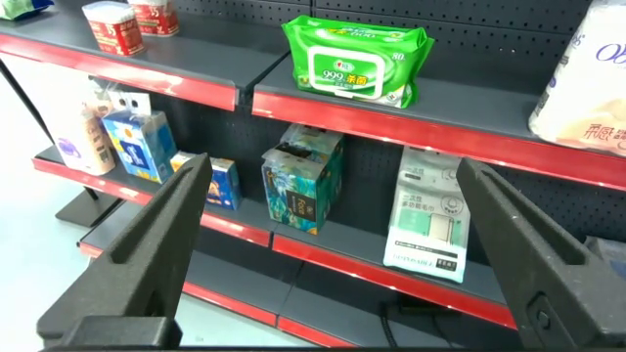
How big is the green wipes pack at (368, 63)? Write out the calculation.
Physical size: about 18.9 cm
Endpoints: (291, 55), (420, 69)
Size in the image = sqrt((420 - 291)^2 + (69 - 55)^2) = 130 px
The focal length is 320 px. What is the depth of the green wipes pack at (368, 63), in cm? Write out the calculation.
Depth = focal length * physical size / size in the image = 320 * 18.9 / 130 = 46.5 cm
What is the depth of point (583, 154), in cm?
41.7
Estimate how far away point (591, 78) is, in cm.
37.1
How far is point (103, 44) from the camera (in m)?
0.599
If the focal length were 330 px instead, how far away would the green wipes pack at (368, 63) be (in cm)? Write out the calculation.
Depth = focal length * physical size / size in the image = 330 * 18.9 / 130 = 48.0 cm
